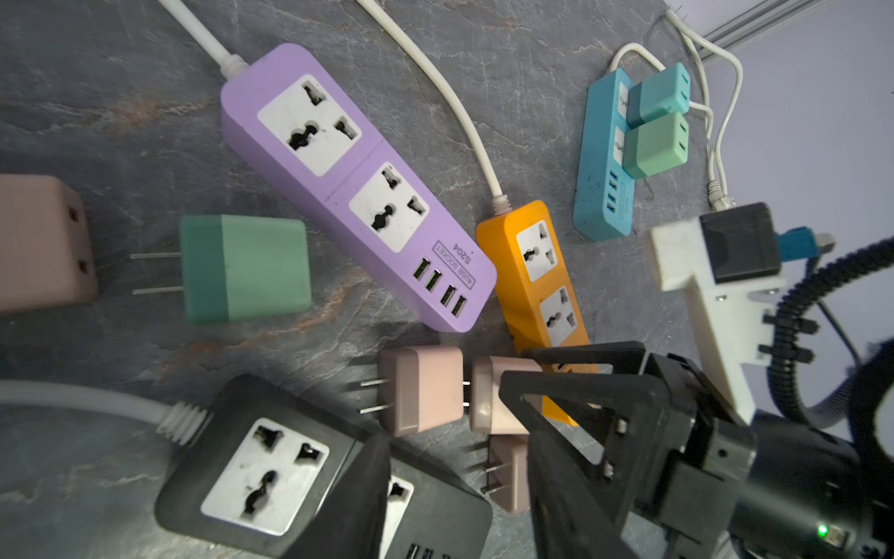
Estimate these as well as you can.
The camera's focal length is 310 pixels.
**Question:** Side offset from my fingertips to the purple strip @ (357,194) (cm)?
**Answer:** Left: 4.5 cm

**Question:** wrist view, how much up or down to line the jaws with the purple strip @ (357,194) (cm)?
**Answer:** Up: 5.1 cm

**Question:** Estimate the distance from the camera to the purple strip @ (357,194). [cm]
**Answer:** 15.6 cm

